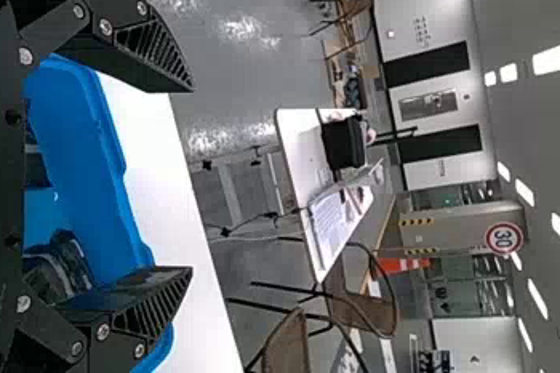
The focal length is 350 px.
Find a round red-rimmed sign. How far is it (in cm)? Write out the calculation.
Location: (504, 237)
Edge pixels: (485, 238), (524, 238)
Size in pixels = 524 - 485 = 39 px
Actual size ~ 47.7 cm
Distance = focal length * actual size / size in pixels = 350 * 47.7 / 39 = 428.1 cm
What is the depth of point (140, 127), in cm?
48.8
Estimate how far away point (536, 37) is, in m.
4.857
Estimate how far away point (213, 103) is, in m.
2.028
